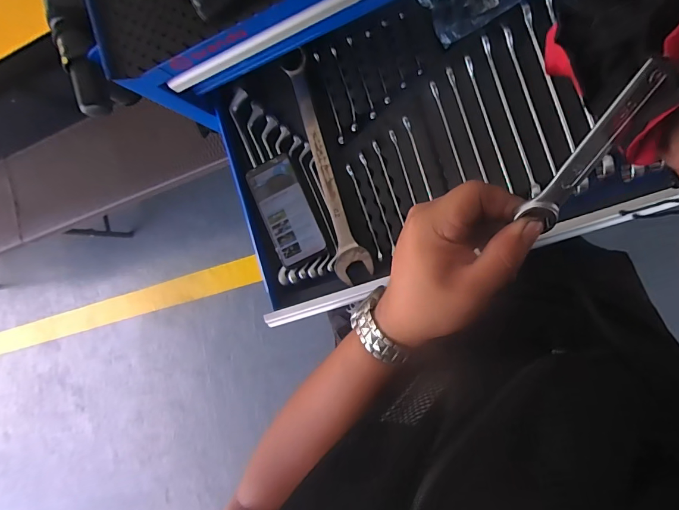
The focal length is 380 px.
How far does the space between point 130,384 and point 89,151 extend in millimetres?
1061

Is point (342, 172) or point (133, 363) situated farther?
point (133, 363)

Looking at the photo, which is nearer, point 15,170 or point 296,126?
point 296,126

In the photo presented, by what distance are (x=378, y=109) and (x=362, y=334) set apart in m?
0.377

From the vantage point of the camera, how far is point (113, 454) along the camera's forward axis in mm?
1834

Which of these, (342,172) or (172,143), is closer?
(342,172)

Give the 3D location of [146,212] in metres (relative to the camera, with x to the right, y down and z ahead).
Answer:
(-0.781, -0.175, 1.639)

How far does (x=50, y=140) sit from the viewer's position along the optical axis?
1.257 metres

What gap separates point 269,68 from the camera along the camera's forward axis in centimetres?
58.3

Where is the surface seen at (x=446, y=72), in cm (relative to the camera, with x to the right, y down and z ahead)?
(14.6, -24.5, 50.3)

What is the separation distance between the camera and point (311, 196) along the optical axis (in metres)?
0.575

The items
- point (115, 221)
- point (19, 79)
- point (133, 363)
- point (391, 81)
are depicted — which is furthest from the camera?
point (133, 363)

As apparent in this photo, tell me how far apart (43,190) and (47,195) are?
1.8 cm

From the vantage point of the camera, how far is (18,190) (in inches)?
50.54

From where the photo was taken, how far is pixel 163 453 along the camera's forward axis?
5.592 ft

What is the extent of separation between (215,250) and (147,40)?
4.036 ft

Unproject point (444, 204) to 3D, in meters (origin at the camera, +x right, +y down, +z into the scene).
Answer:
(0.066, -0.031, 0.231)

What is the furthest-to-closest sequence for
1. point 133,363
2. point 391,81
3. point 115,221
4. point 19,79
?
point 133,363, point 115,221, point 19,79, point 391,81

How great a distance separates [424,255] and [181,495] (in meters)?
1.970

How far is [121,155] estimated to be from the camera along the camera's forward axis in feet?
4.498

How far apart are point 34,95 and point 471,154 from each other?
1470 millimetres

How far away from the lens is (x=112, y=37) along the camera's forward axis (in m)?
0.480

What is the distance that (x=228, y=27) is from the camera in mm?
445
